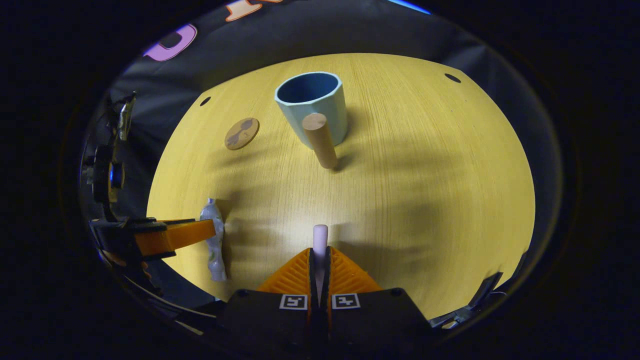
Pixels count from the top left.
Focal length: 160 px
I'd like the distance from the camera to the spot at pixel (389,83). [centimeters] 24.6 cm
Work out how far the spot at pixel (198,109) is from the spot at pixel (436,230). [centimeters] 75.9 cm
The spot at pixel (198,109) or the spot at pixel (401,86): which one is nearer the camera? The spot at pixel (401,86)
